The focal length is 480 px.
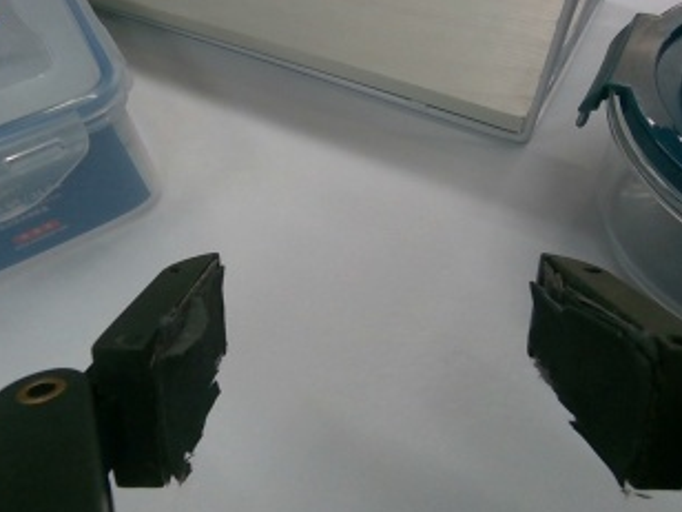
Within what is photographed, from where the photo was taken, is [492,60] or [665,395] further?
[492,60]

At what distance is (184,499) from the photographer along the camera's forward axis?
6.28 inches

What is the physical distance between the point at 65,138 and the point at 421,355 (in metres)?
0.157

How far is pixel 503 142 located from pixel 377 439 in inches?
6.19

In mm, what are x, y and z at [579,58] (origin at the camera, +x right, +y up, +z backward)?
(138, 114, -278)

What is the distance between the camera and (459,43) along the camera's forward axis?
272 millimetres

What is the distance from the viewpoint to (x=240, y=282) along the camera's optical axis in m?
0.207

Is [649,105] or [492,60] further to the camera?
[492,60]

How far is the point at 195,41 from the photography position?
0.314 meters

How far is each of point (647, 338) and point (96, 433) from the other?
0.255 ft

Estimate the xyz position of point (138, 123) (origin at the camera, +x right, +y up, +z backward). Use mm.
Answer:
(-115, 76, -272)

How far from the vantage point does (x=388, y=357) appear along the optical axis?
0.183 meters

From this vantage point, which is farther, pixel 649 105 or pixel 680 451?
pixel 649 105

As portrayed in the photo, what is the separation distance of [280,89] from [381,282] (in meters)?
0.142

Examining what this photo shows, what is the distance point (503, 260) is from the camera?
20.3 cm

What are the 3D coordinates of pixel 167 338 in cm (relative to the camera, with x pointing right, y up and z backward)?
(-2.6, -1.2, -7.3)

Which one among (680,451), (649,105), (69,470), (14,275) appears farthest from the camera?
(14,275)

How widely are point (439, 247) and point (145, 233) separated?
13.6 centimetres

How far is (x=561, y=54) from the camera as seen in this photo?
9.18 inches

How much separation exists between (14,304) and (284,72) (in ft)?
0.618

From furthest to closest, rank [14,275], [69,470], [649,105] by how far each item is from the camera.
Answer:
[14,275]
[649,105]
[69,470]

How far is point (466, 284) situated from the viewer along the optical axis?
0.197 m

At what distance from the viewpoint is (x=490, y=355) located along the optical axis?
7.08 inches
